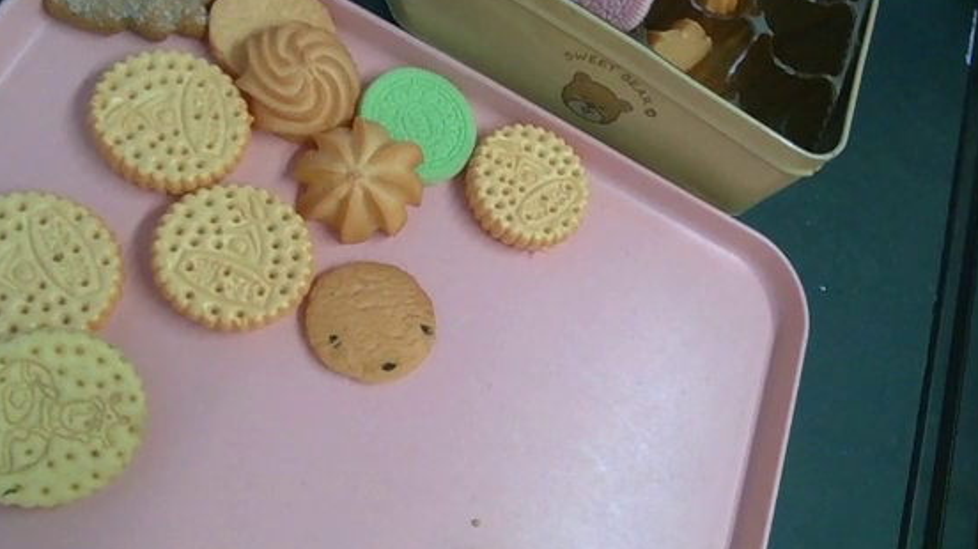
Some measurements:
To reach the pink tray located at <566, 452>, the orange cookie located at <300, 78> would have to move horizontally in the image, toward the right.
Toward the orange cookie located at <300, 78>, the pink tray located at <566, 452> must move in the image in this vertical direction: up.
